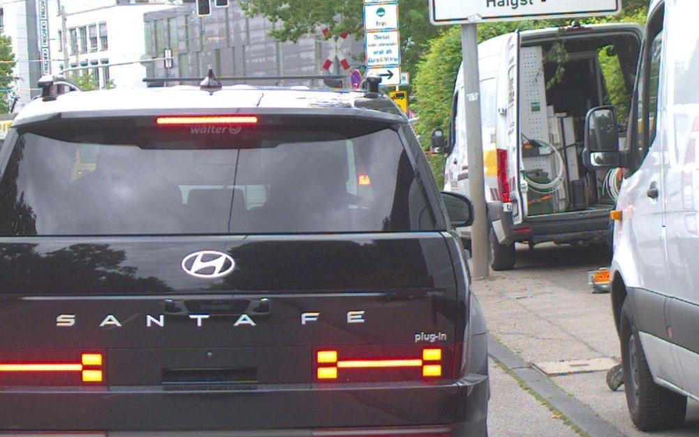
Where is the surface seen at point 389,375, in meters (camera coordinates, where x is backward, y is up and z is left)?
(-7.48, -0.49, -0.13)

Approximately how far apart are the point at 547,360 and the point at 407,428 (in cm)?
902

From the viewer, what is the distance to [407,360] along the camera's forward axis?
7.46 m

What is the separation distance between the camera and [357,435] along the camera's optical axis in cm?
742

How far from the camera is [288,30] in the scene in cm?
6817

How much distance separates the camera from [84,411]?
293 inches

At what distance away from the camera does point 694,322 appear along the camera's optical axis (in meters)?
10.5

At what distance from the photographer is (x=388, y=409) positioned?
7437 mm

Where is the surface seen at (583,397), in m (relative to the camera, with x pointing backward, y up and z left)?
(-13.96, -1.04, -1.36)

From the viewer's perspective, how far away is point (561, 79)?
25.6 metres

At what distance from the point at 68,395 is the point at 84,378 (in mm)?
92

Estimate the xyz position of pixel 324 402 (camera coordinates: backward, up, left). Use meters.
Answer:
(-7.38, -0.56, 0.08)

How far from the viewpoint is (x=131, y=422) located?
24.3ft

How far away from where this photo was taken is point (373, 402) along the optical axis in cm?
749
